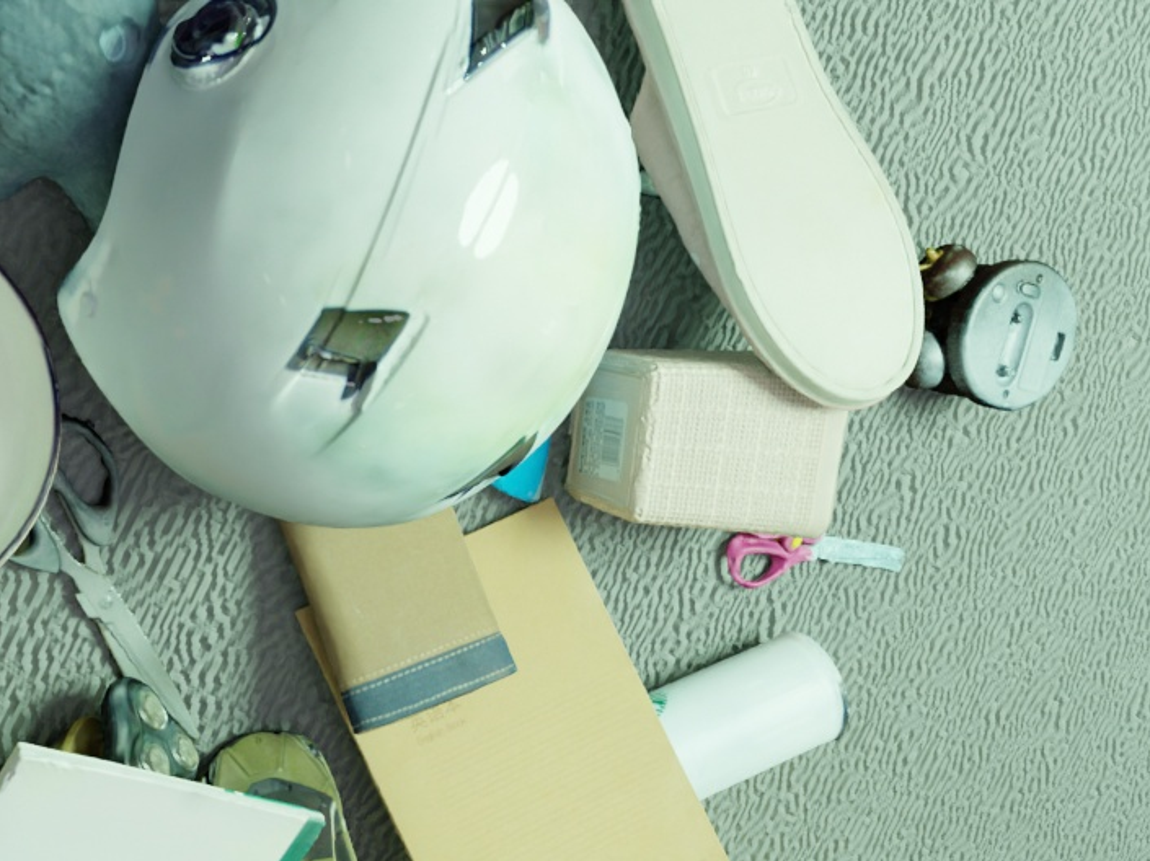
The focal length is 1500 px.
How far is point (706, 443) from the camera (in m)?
0.713
